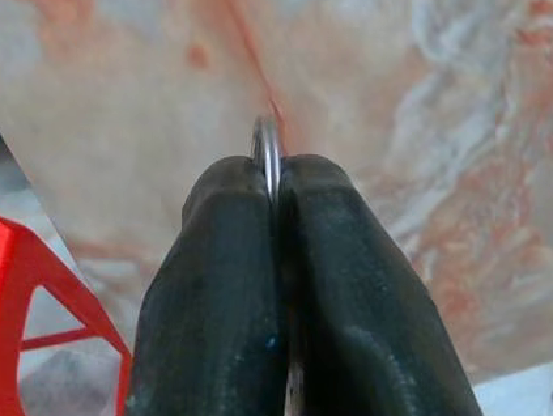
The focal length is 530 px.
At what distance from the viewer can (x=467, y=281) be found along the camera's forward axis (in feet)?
1.474

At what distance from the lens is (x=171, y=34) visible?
0.794 ft

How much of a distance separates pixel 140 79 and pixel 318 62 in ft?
0.303

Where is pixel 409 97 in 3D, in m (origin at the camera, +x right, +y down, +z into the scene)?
(0.076, -0.064, 0.307)

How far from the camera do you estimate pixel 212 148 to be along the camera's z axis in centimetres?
29.0

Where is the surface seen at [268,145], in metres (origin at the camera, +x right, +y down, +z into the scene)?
(-0.002, -0.011, 0.096)

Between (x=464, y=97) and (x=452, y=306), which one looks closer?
(x=464, y=97)

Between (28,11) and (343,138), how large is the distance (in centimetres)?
18.0

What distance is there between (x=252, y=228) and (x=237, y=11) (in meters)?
0.202

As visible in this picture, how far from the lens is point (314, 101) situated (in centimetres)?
29.0

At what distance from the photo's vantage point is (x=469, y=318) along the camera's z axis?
1.609ft

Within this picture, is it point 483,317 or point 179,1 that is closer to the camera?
point 179,1

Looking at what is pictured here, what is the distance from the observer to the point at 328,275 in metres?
0.063

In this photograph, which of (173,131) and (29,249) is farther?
(29,249)

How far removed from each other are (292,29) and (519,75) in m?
0.150

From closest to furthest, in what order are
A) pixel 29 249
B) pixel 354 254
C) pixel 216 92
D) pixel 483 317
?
pixel 354 254 < pixel 216 92 < pixel 483 317 < pixel 29 249

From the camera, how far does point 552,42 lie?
310 mm

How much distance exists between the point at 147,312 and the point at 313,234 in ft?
0.075

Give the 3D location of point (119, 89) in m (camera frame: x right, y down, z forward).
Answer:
(-0.078, -0.058, 0.252)

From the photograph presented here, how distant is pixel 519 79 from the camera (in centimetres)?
32.1

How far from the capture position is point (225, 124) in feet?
0.927

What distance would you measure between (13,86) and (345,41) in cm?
16.5

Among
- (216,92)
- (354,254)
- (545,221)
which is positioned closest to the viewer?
(354,254)
